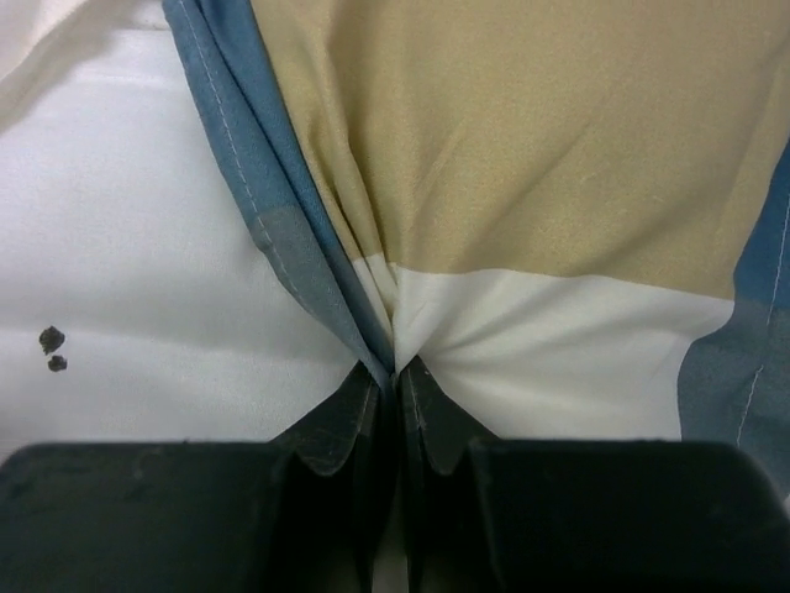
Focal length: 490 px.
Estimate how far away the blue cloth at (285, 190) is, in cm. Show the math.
Real size ≈ 2.2 cm
Endpoints: (239, 210), (311, 180)
Apparent size = √((311 − 239)² + (210 − 180)²) = 78 px
Depth = focal length × real size / apparent size = 490 × 2.2 / 78 = 13.8 cm
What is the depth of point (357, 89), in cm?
13.6
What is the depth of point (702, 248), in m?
0.13
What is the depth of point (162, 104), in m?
0.16
